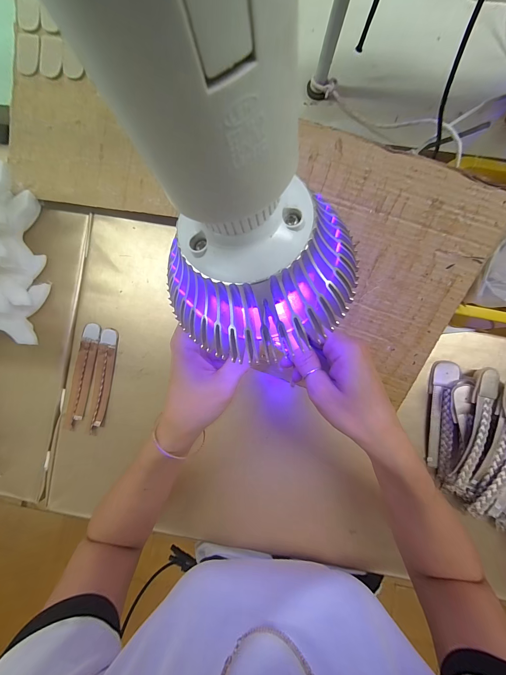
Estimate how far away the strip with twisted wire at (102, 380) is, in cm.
37.0
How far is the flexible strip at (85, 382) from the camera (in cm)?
37.3
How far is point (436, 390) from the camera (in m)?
0.331
